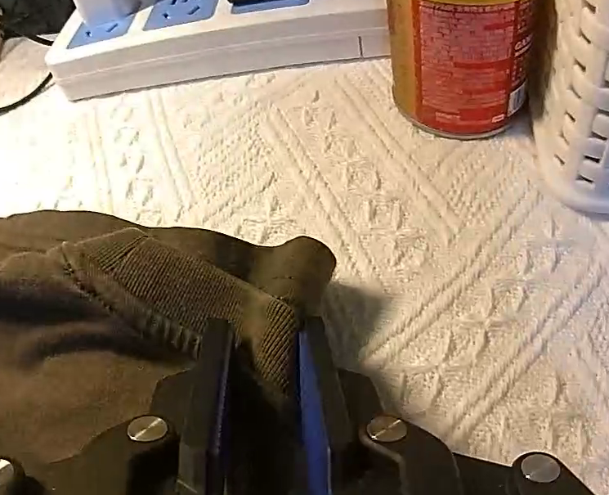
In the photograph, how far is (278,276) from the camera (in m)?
0.130

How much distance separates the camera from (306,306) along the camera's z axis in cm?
12.5

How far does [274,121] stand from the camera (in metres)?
0.190

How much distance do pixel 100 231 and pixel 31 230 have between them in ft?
0.102

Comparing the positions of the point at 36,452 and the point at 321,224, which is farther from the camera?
the point at 321,224

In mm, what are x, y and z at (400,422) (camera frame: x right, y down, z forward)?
(17, 30, 83)

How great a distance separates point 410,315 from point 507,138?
0.251ft

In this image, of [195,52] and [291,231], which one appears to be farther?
[195,52]

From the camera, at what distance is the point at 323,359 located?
0.101m

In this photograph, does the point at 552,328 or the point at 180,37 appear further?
the point at 180,37

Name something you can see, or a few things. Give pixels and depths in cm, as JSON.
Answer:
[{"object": "red can", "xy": [460, 30], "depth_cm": 13.6}]

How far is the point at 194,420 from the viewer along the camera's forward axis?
0.266 ft

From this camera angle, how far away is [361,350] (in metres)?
0.136

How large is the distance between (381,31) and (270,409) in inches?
6.03

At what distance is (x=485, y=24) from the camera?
0.132m

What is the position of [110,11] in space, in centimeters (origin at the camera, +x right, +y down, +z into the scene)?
(-9.0, -10.9, 20.6)

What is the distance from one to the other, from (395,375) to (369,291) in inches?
1.04

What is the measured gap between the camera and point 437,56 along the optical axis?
5.80 inches
